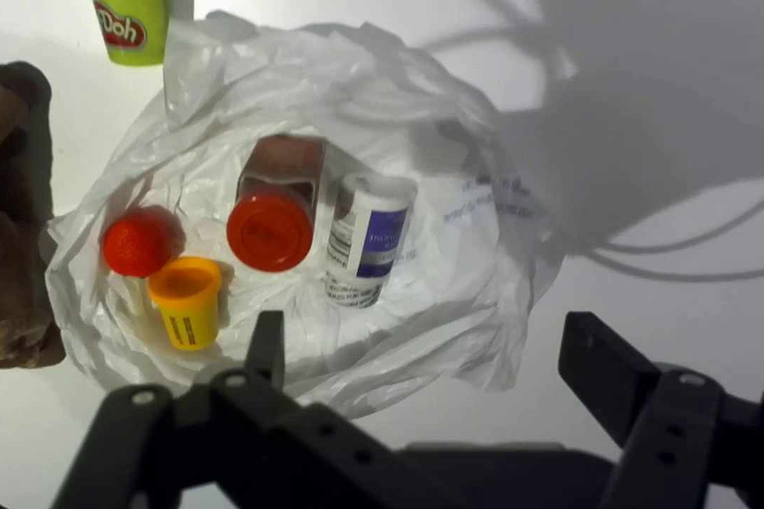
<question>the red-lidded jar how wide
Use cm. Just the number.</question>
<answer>4.0</answer>
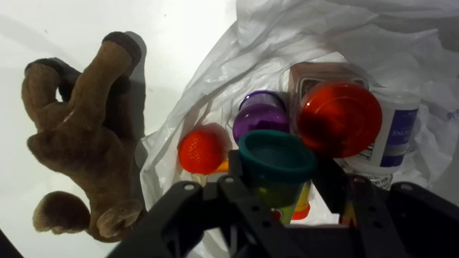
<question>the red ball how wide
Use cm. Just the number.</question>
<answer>4.3</answer>
